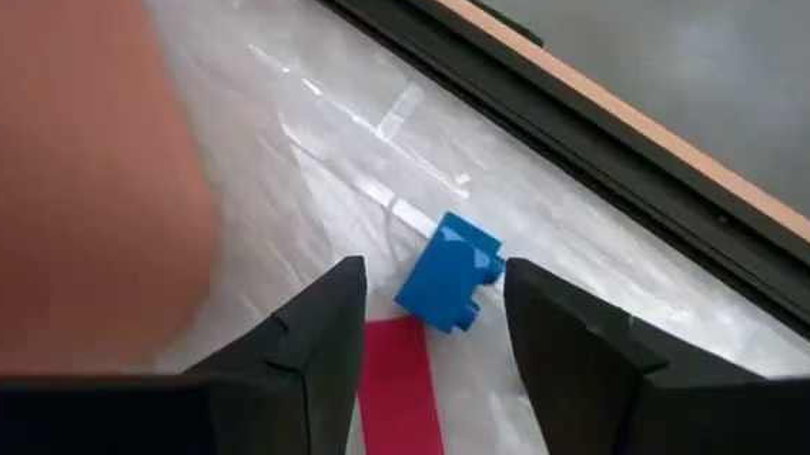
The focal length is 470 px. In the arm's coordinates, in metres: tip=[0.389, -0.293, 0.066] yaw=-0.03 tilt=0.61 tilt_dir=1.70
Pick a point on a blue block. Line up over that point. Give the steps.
Blue block: pixel (459, 263)
Spot straight below the gripper: (438, 286)
Offset right in the picture ≈ 0.007 m
Offset up in the picture ≈ 0.007 m
Picture right, in the arm's axes = (cos(yaw), sin(yaw)) = (cos(-0.03), sin(-0.03)) = (1.000, -0.030)
Picture up, in the arm's axes = (-sin(yaw), cos(yaw)) = (0.030, 1.000)
Move = offset right × picture right + offset up × picture up = 0.007 × (1.000, -0.030) + 0.007 × (0.030, 1.000) = (0.007, 0.007) m
Goal = tip + move = (0.389, -0.293) + (0.007, 0.007) = (0.396, -0.286) m
Distance to move = √(0.007² + 0.007²) = 0.010 m
Lined up before the move (within 0.02 m)? 0.010 < 0.02, so yes
